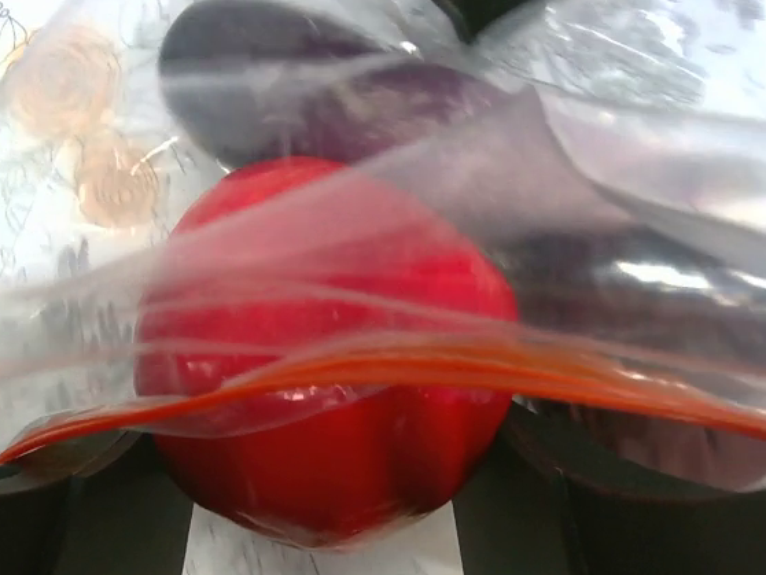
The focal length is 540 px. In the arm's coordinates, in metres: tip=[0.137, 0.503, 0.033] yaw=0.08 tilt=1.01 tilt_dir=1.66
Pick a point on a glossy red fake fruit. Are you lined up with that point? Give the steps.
Glossy red fake fruit: pixel (320, 464)
Where the gripper would land, going straight down: (326, 374)
Error right in the picture ~ 0.000 m
Error up in the picture ~ -0.015 m
Picture right, in the arm's axes = (cos(yaw), sin(yaw)) = (cos(0.08), sin(0.08)) = (0.997, 0.080)
Picture up, in the arm's axes = (-sin(yaw), cos(yaw)) = (-0.080, 0.997)
Move = error right * picture right + error up * picture up = 0.000 * (0.997, 0.080) + (-0.015) * (-0.080, 0.997) = (0.001, -0.015) m
New position = tip + move = (0.137, 0.503) + (0.001, -0.015) = (0.138, 0.488) m
Distance to move = sqrt(0.001**2 + (-0.015)**2) = 0.015 m
Lined up (within 0.02 m)? 0.015 < 0.02, so yes
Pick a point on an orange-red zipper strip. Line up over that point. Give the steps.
Orange-red zipper strip: pixel (442, 368)
Where the gripper would land, going straight down: (326, 374)
Error right in the picture ~ 0.020 m
Error up in the picture ~ 0.000 m
Picture right, in the arm's axes = (cos(yaw), sin(yaw)) = (cos(0.08), sin(0.08)) = (0.997, 0.080)
Picture up, in the arm's axes = (-sin(yaw), cos(yaw)) = (-0.080, 0.997)
Move = error right * picture right + error up * picture up = 0.020 * (0.997, 0.080) + 0.000 * (-0.080, 0.997) = (0.020, 0.002) m
New position = tip + move = (0.137, 0.503) + (0.020, 0.002) = (0.157, 0.505) m
Distance to move = sqrt(0.020**2 + 0.002**2) = 0.02010 m
Lined up before the move (within 0.02 m)? 0.02010 >= 0.02, so no
